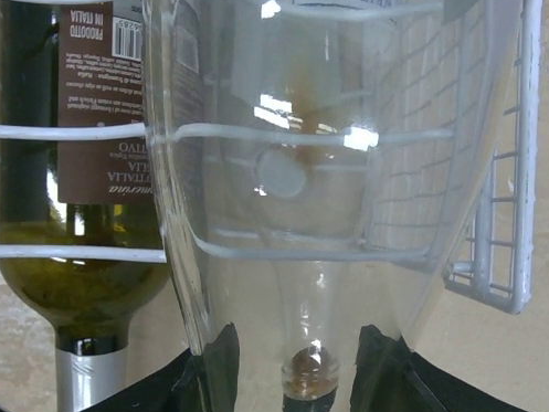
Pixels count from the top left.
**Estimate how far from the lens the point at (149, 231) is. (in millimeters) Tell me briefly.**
The point at (149, 231) has a depth from the camera of 191 millimeters.

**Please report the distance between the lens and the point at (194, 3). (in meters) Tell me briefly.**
The distance between the lens and the point at (194, 3) is 0.166 meters.

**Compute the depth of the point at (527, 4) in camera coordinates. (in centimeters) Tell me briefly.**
Looking through the camera, the point at (527, 4) is about 12.4 centimeters away.

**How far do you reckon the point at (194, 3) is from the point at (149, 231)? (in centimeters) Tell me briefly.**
The straight-line distance between the point at (194, 3) and the point at (149, 231) is 8.5 centimeters.

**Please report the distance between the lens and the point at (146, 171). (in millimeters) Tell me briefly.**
The depth of the point at (146, 171) is 185 millimeters.

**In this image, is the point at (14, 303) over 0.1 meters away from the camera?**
Yes

